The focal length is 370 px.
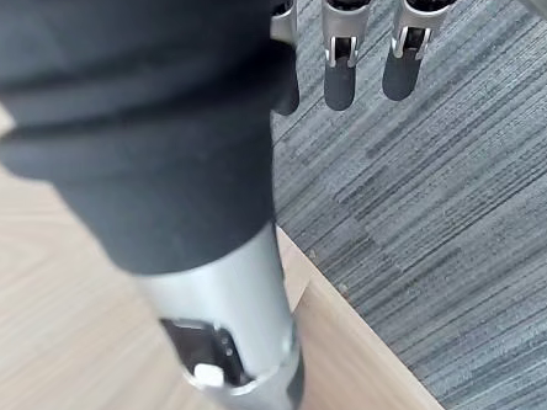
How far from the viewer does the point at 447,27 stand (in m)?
0.51

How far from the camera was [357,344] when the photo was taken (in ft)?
2.04

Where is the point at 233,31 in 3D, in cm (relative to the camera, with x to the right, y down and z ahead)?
(-0.5, -2.1, 4.4)

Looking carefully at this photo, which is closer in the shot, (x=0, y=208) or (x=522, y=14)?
(x=0, y=208)

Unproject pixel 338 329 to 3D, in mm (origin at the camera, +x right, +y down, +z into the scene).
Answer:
(107, 207, 628)

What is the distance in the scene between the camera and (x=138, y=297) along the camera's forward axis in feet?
1.17

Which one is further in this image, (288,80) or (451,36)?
(451,36)

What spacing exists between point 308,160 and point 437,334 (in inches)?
14.78

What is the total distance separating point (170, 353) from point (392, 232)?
40.9 centimetres

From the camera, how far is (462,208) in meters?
0.57

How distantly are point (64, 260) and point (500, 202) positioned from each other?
571mm

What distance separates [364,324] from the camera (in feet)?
2.18

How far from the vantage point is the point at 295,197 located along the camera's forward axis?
2.142 feet

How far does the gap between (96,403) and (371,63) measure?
526 millimetres

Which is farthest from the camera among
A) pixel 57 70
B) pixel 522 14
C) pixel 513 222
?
pixel 513 222

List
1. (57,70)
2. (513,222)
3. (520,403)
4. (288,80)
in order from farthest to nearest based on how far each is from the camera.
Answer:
(520,403)
(513,222)
(288,80)
(57,70)

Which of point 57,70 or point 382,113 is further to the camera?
point 382,113

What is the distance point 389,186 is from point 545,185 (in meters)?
0.22

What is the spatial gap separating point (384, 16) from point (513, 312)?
50.7 cm

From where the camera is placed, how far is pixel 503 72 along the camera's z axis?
0.51 metres

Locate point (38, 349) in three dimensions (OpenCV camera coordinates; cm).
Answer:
(-16.1, 9.9, 27.2)

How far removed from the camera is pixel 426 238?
60.4 cm

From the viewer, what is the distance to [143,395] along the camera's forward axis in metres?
0.30
